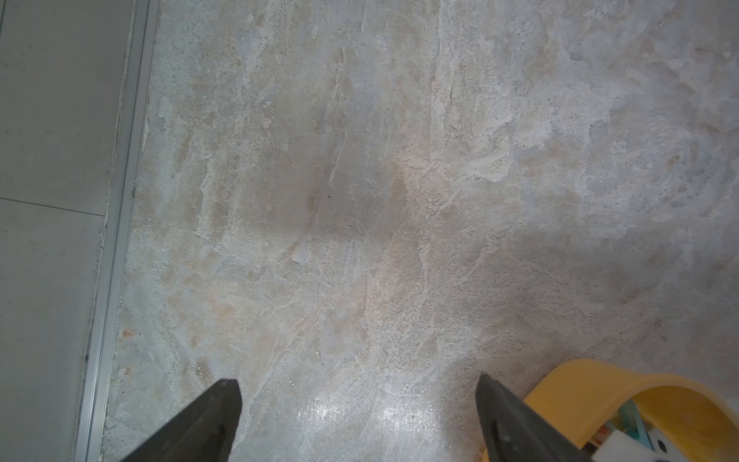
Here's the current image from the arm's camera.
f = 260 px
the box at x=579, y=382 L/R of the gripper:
right
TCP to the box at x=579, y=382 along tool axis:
5.5 centimetres
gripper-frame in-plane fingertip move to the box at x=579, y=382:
15.1 centimetres to the right and 7.4 centimetres down
